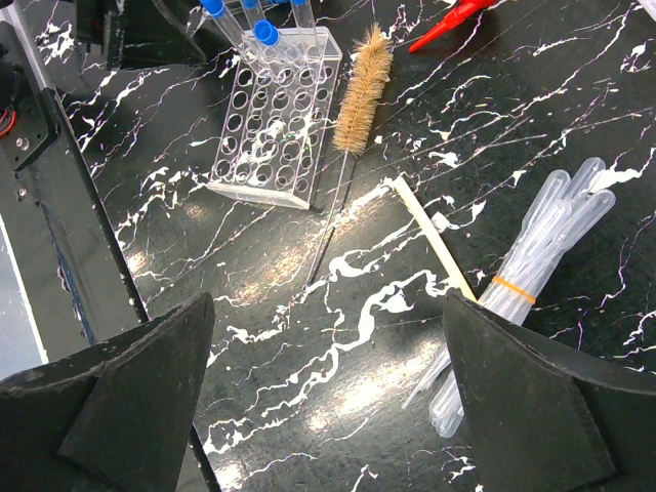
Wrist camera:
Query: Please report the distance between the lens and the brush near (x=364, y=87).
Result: 29.7 cm.
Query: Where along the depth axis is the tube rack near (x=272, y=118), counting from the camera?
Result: 34.0 cm.
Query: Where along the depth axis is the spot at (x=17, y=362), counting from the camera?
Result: 41.2 cm.
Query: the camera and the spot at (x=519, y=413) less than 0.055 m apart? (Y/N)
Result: N.
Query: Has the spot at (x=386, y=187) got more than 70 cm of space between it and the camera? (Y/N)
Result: N.
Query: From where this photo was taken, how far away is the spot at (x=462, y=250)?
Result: 27.3 cm.
